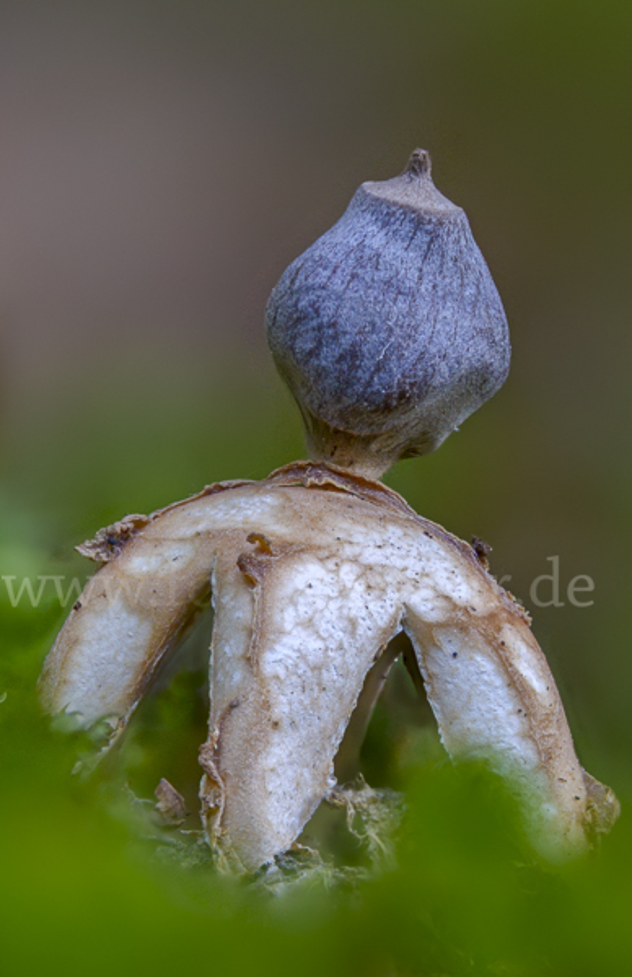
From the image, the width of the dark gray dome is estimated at 0.4 in.
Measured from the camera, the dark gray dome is 2.5 in away.
